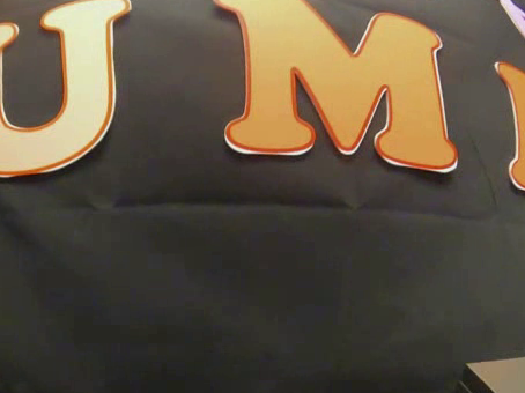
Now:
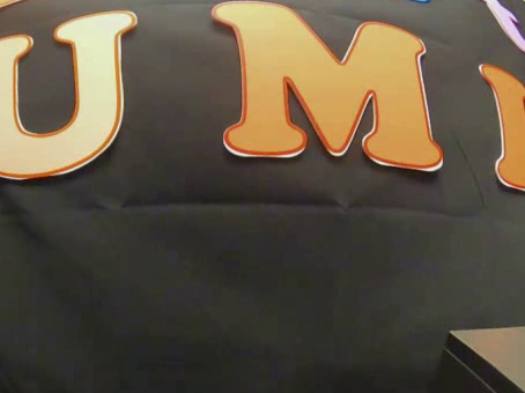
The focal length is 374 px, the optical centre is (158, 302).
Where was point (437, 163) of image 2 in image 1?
[452, 164]
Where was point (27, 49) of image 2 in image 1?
[12, 37]
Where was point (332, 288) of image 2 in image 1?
[337, 293]
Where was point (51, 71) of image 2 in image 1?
[37, 60]
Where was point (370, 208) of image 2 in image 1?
[380, 210]
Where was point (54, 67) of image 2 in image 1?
[41, 56]
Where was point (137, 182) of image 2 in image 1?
[130, 179]
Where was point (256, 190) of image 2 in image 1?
[259, 189]
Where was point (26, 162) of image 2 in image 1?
[11, 158]
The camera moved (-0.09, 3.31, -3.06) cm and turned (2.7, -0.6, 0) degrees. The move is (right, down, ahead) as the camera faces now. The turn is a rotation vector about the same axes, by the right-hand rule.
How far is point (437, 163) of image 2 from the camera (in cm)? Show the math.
Same point in image 1: (452, 164)
Lens distortion: too large to triangulate
Estimated depth ≈ 41.6 cm
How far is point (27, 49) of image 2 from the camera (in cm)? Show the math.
Same point in image 1: (12, 37)
Lens distortion: too large to triangulate
Estimated depth ≈ 42.9 cm
